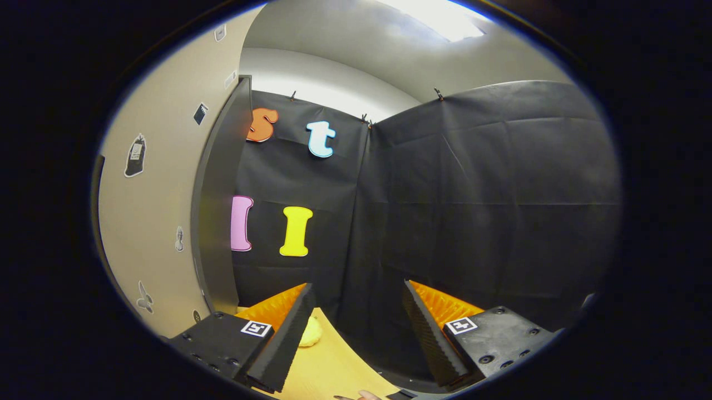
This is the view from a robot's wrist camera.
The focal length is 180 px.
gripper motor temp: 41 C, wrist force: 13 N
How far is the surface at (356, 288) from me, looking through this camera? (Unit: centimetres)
around 101.7 cm
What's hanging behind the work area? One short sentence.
Dark fabric sheets are clipped up as a backdrop.
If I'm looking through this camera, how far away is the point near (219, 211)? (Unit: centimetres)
around 38.7 cm
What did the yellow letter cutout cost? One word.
Unknown
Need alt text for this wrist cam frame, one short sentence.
Fisheye view past two gripper jaws toward colorful letters on a black fabric backdrop.
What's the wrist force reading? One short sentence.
The wrist force reads 13 N.
